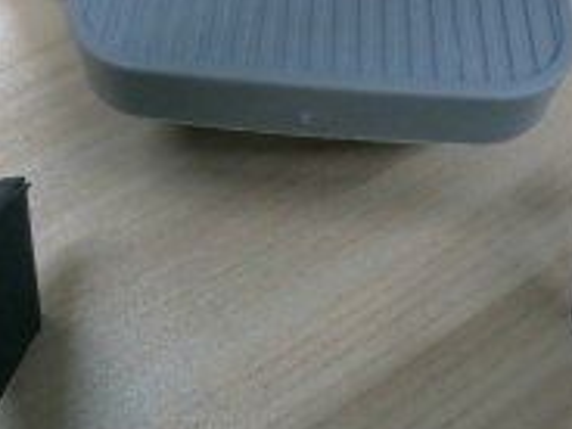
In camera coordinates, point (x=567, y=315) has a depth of 0.11 m.
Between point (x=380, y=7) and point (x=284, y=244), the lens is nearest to point (x=380, y=7).
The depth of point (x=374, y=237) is 0.12 m.
